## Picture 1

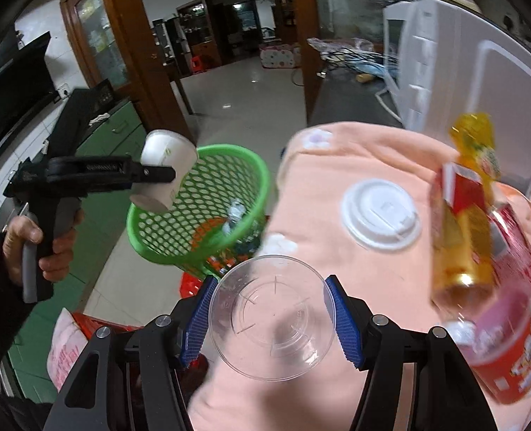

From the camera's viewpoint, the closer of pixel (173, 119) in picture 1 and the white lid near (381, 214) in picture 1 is the white lid near (381, 214) in picture 1.
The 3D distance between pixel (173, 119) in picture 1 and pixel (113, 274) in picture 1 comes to 125.7 cm.
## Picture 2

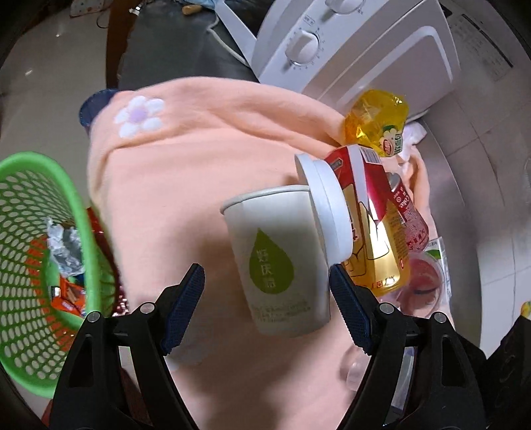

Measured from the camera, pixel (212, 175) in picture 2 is 15.9 cm away.
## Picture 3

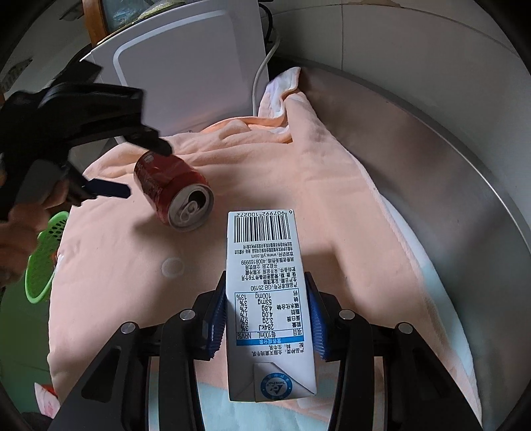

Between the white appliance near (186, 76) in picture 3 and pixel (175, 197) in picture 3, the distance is 21.1 cm.
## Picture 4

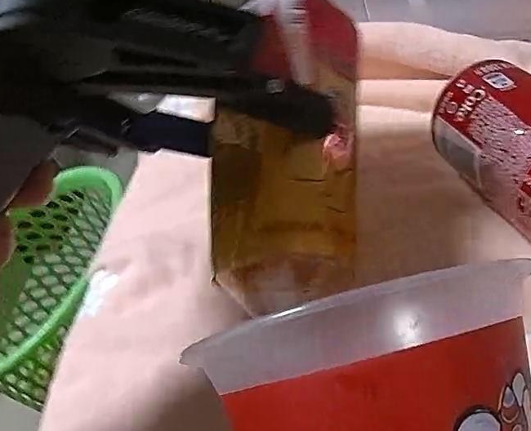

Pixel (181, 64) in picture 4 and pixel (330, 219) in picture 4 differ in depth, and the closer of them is pixel (181, 64) in picture 4.
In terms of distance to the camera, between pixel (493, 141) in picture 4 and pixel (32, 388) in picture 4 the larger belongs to pixel (32, 388) in picture 4.
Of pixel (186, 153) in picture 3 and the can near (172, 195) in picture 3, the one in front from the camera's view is the can near (172, 195) in picture 3.
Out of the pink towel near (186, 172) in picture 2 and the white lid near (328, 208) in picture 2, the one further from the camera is the pink towel.
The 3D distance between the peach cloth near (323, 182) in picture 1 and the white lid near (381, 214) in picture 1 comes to 8.6 cm.
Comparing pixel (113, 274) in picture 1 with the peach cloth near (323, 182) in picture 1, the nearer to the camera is the peach cloth near (323, 182) in picture 1.
